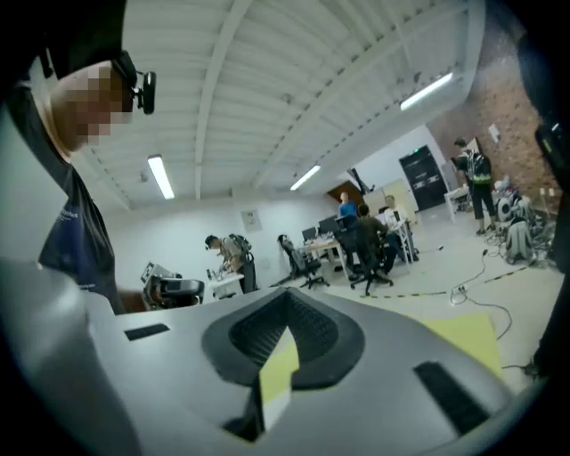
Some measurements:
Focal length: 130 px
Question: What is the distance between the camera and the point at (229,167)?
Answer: About 2.74 m.

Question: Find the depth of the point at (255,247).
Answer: 3.48 m.

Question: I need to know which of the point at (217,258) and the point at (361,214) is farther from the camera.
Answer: The point at (217,258), it's more distant.

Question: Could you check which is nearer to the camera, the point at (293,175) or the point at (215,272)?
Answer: The point at (215,272) is closer to the camera.

